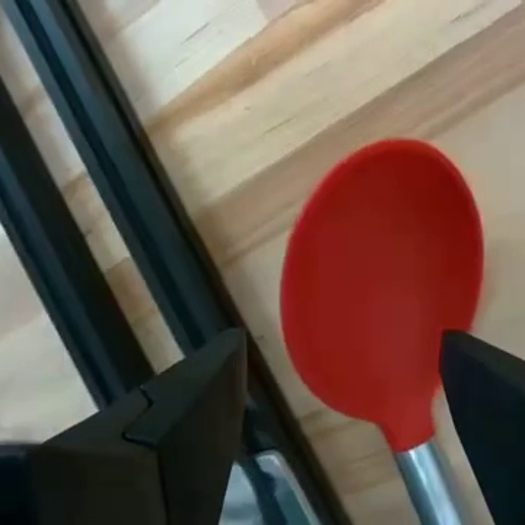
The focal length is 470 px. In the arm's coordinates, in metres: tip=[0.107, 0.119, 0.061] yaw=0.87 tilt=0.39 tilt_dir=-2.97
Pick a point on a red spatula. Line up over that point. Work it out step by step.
Red spatula: at (382, 285)
Going straight down, the gripper lands at: (375, 313)
Offset right in the image ≈ 0.001 m
Offset up in the image ≈ 0.009 m
Image right, in the arm's axes = (cos(yaw), sin(yaw)) = (cos(0.87), sin(0.87)) = (0.645, 0.764)
Image up, in the arm's axes = (-sin(yaw), cos(yaw)) = (-0.764, 0.645)
Move = offset right × image right + offset up × image up = 0.001 × (0.645, 0.764) + 0.009 × (-0.764, 0.645) = (-0.006, 0.007) m
Target = tip + move = (0.107, 0.119) + (-0.006, 0.007) = (0.101, 0.126) m
Distance to move = √((-0.006)² + 0.007²) = 0.009 m
Lined up to begin with (within 0.02 m)? 0.009 < 0.02, so yes
